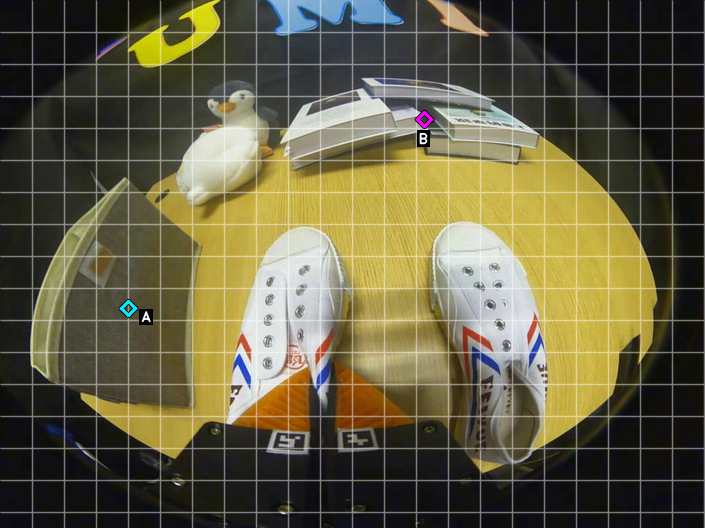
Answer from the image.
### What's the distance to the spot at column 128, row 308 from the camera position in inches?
6.2

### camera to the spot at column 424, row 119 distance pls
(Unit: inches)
13.7

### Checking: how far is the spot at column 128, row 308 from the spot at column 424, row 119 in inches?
21.0

